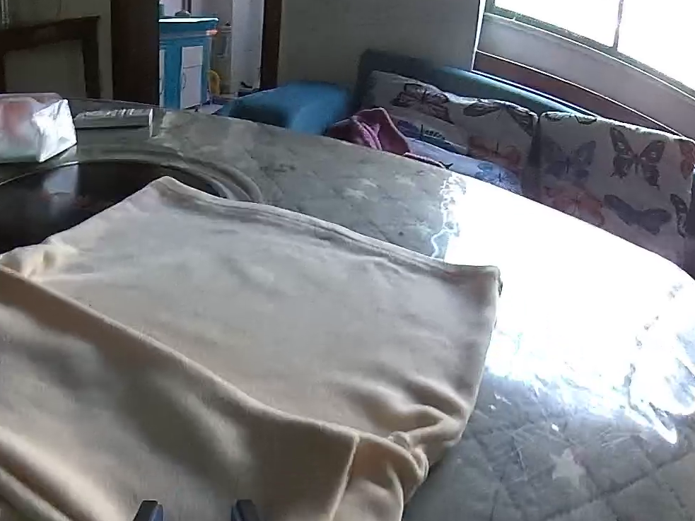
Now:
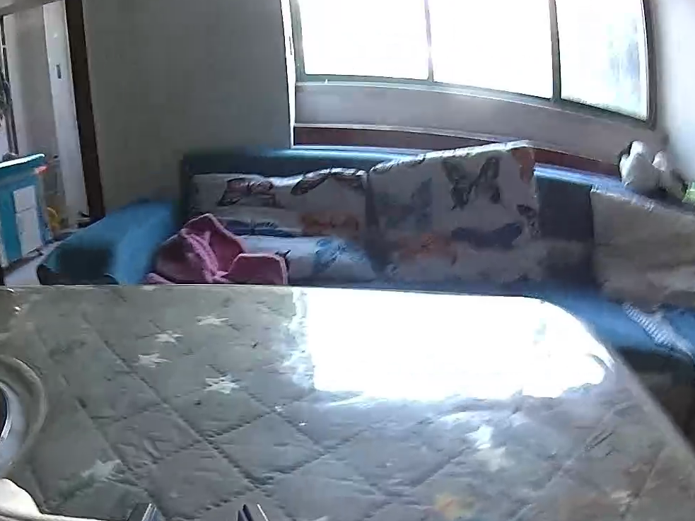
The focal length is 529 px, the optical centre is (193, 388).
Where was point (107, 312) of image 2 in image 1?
[309, 152]
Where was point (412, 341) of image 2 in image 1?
[574, 246]
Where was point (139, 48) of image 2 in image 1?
out of view
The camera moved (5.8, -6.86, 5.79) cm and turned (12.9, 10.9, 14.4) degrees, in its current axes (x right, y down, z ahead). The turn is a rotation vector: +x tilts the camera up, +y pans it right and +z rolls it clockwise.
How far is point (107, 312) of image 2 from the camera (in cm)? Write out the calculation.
Match in image 1: (309, 152)
Lens distortion: too large to triangulate
Depth by eye ≈ 51.5 cm
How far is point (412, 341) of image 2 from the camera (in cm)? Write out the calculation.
Match in image 1: (574, 246)
Lens distortion: too large to triangulate
Depth by eye ≈ 39.1 cm
